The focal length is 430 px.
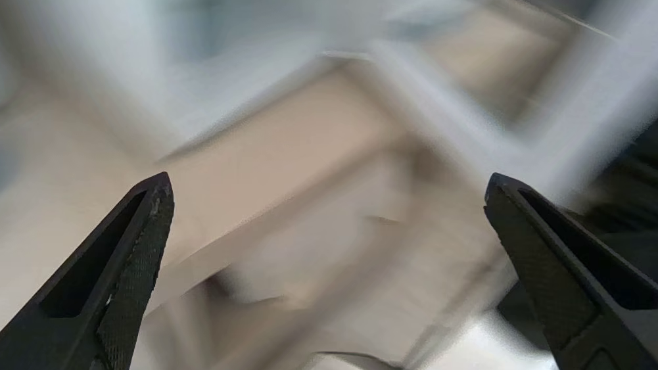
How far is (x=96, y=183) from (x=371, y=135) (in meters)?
0.380

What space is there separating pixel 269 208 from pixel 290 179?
0.054 m

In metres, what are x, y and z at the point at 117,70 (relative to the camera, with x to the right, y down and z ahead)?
(-0.210, -0.114, 0.411)

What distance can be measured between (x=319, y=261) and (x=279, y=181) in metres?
0.482

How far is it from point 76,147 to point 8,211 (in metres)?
0.107

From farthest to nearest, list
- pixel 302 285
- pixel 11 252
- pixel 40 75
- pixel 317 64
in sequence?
pixel 302 285 > pixel 317 64 > pixel 40 75 > pixel 11 252

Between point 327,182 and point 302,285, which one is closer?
point 327,182

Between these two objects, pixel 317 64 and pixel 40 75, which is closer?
pixel 40 75

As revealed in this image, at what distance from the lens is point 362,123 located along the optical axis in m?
0.654

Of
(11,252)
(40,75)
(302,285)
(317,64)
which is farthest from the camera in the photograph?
(302,285)

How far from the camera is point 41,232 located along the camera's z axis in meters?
0.443

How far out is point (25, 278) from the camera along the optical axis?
40.9 centimetres

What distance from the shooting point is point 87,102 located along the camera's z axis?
0.486 m

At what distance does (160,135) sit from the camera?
1.613 feet

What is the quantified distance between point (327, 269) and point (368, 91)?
0.465 meters

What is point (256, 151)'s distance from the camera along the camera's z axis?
57.7cm

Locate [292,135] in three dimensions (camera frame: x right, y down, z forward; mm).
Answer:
(-53, -71, 610)

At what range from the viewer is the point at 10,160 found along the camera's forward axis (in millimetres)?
496

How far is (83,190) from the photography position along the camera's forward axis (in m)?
0.471

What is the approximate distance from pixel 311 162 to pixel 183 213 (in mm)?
186

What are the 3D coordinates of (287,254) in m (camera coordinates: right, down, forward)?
(-0.097, 0.158, 0.970)

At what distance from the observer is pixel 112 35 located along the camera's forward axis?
0.386 m

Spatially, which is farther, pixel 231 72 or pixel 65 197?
pixel 231 72
